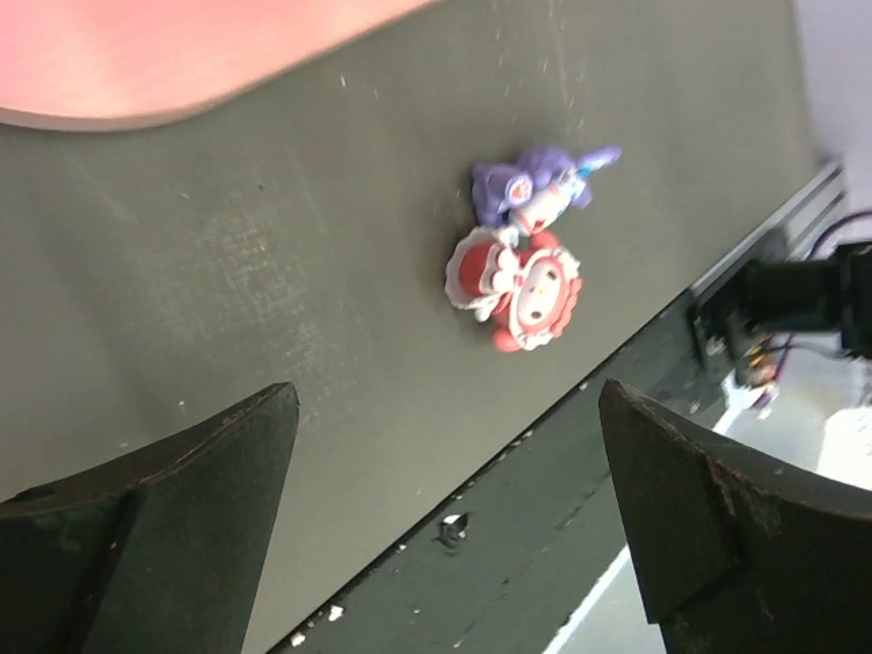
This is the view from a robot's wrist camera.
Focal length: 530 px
[request] What gripper opening do I need for the pink toy at (525, 289) in centimeters? Answer in JSON.
[reply] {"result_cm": 6.3}
[request] For this image, determine the depth of the pink toy at (525, 289). Answer in centimeters. Answer in JSON.
[reply] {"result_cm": 24.3}
[request] Looking at this photo, what's the depth of the purple toy at (504, 187) in centimeters? Answer in JSON.
[reply] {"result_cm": 23.5}
